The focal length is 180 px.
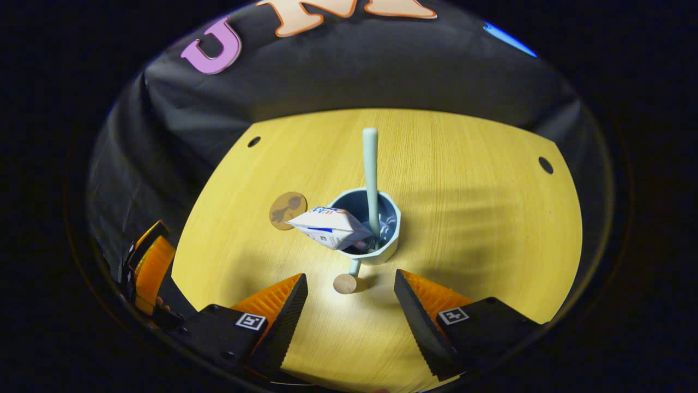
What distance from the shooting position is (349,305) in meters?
0.209

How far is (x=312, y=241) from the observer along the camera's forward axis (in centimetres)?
27.5

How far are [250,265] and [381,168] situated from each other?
1.078 ft

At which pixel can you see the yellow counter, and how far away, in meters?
[479, 218], 0.224 meters

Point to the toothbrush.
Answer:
[372,174]

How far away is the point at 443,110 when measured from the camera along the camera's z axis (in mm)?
359

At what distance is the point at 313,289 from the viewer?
233 mm

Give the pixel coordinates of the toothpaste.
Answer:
[327,227]

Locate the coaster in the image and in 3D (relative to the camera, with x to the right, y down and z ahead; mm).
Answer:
(287, 210), at (-118, 20, 317)

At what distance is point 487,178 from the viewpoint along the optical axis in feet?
0.827

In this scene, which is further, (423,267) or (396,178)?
(396,178)

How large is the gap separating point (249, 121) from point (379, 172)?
1.682 ft

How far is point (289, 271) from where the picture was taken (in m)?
0.255

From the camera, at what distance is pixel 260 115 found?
47.3 cm

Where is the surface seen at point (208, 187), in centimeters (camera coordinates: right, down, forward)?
(-48.8, -5.3, 45.5)

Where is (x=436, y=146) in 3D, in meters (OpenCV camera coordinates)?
(0.182, -0.131, 0.318)

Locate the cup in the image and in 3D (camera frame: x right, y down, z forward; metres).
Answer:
(388, 244), at (0.034, 0.044, 0.148)

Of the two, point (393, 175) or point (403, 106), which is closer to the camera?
point (393, 175)

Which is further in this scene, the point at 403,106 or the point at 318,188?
the point at 403,106

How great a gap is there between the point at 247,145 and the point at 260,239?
16.46 inches

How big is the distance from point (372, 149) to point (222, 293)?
41.8cm

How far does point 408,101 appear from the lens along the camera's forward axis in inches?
14.59
